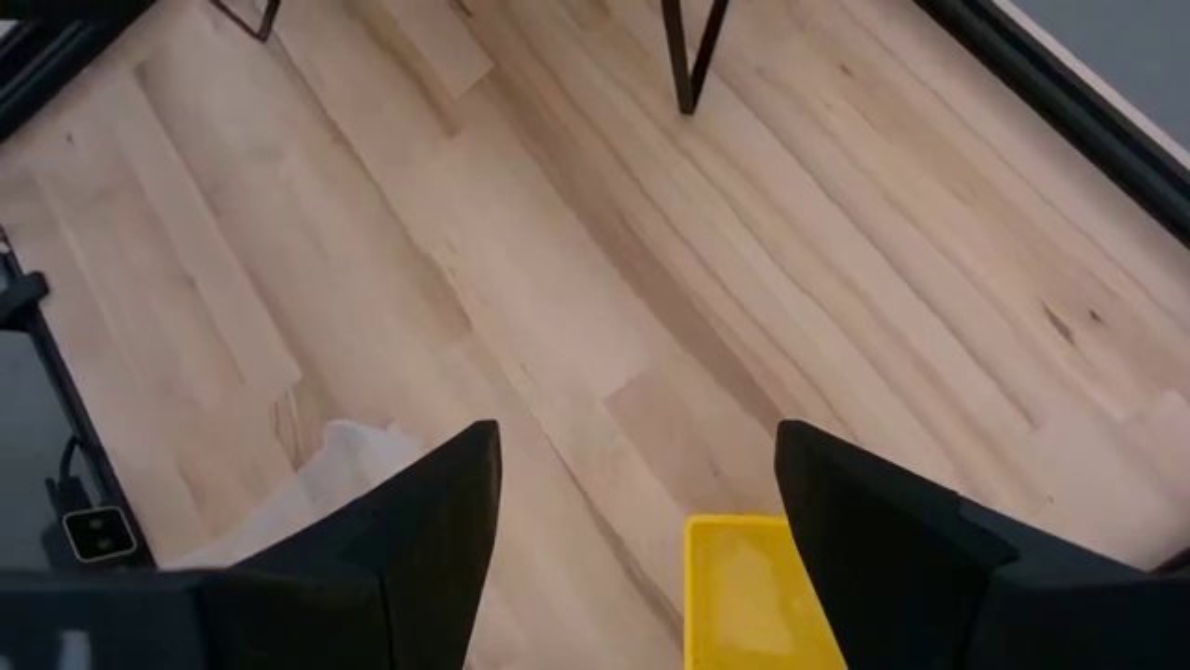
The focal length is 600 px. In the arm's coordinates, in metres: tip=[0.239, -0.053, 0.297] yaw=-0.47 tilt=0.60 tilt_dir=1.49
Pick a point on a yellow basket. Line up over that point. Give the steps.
Yellow basket: pixel (757, 629)
Where the gripper would land: (721, 450)
Gap right in the image ≈ 0.018 m
Gap up in the image ≈ -0.111 m
Image right, in the arm's axes = (cos(yaw), sin(yaw)) = (cos(-0.47), sin(-0.47)) = (0.892, -0.453)
Image up, in the arm's axes = (-sin(yaw), cos(yaw)) = (0.453, 0.892)
Move = gap right × image right + gap up × image up = 0.018 × (0.892, -0.453) + (-0.111) × (0.453, 0.892) = (-0.034, -0.107) m
Target = tip + move = (0.239, -0.053) + (-0.034, -0.107) = (0.205, -0.160) m
Length of the move = √((-0.034)² + (-0.107)²) = 0.112 m
Lined up before the move (within 0.02 m)? 0.112 ≥ 0.02, so no
